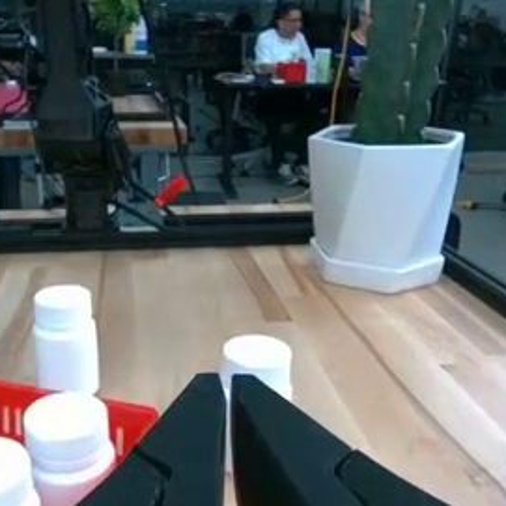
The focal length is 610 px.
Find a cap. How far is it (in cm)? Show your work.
Pixel: (66, 417)
Edge pixels: (24, 435), (108, 428)
Size in pixels = sqrt((108 - 24)**2 + (435 - 428)**2) = 84 px
Actual size ~ 3.5 cm
Distance from the camera = focal length * actual size / size in pixels = 610 * 3.5 / 84 = 25.4 cm
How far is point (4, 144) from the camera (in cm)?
162.3
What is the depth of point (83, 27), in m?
0.592
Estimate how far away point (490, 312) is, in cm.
53.3
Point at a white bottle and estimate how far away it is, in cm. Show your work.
Pixel: (66, 327)
Edge pixels: (34, 339), (96, 339)
Size in pixels = 96 - 34 = 62 px
Actual size ~ 3.9 cm
Distance from the camera = focal length * actual size / size in pixels = 610 * 3.9 / 62 = 38.4 cm
